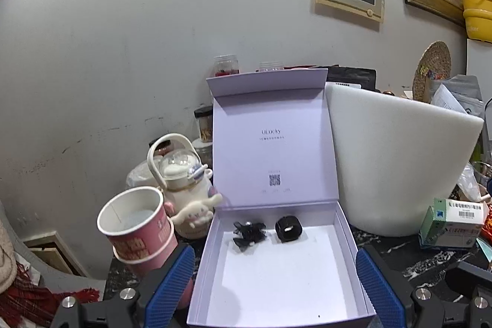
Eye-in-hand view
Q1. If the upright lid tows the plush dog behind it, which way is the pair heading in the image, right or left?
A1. right

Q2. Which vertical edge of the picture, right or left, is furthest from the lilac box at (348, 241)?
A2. left

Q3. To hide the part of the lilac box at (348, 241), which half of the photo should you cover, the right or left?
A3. right

